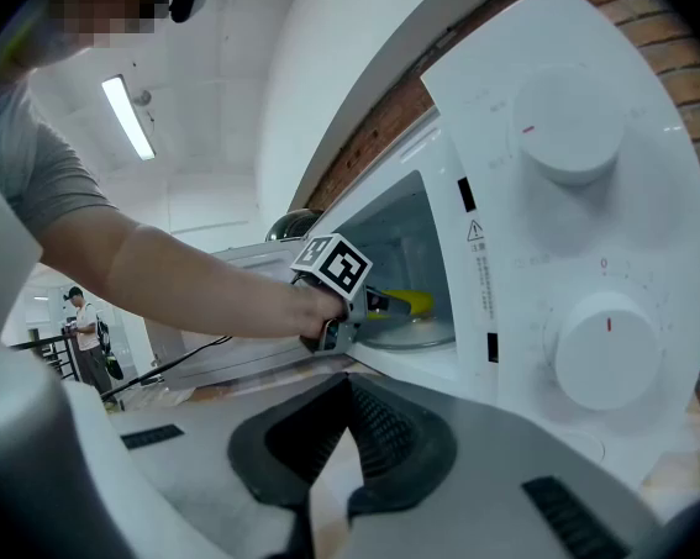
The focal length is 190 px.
1. Is the spot at <317, 200> out past 0.7 metres from the camera?
Yes
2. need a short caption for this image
Reaching into an open microwave with a handheld device
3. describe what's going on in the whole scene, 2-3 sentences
A person in a grey short-sleeved shirt reaches toward an open white microwave with a device topped by a marker cube, and a yellow object is at the device's tip inside the microwave. The camera's own gripper, with dark textured jaws, is in the foreground next to the microwave's two dials. Behind is a bright white room with a ceiling light, some brickwork and another person standing at the left.
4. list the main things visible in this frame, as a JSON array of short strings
["gripper jaws", "microwave", "control knobs", "person's arm", "cube with black and white markers", "yellow object", "ceiling light", "person in background", "brick wall"]
5. Am I right that the point at <414, 301> is closer to the camera than the spot at <206, 217>, or not?
Yes
6. What's the depth of the spot at <209, 179> in this frame?
2.262 metres
7. depth from camera for the spot at <287, 260>
0.353 metres
